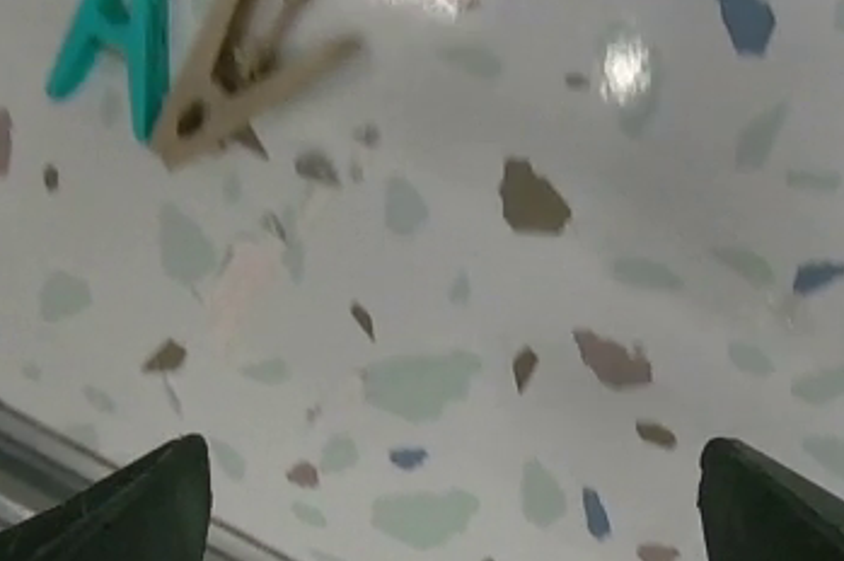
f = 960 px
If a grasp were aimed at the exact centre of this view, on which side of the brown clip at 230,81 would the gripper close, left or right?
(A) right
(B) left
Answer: (A)
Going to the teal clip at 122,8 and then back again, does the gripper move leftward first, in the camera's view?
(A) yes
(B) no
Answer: (A)
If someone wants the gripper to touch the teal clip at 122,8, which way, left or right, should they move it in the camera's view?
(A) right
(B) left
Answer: (B)
